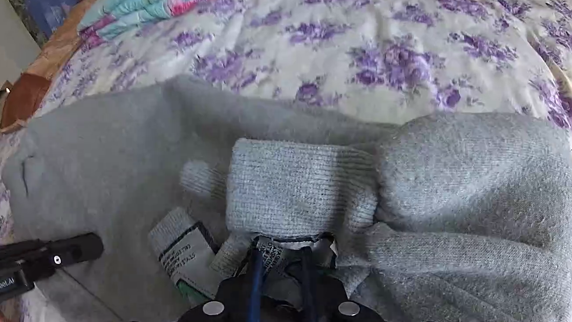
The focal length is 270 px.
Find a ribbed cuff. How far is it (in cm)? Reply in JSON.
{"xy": [284, 188], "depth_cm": 10.8}
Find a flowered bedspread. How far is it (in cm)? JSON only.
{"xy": [324, 41], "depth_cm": 21.8}
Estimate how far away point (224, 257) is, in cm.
12.0
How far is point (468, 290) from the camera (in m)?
0.085
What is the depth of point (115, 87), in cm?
28.7
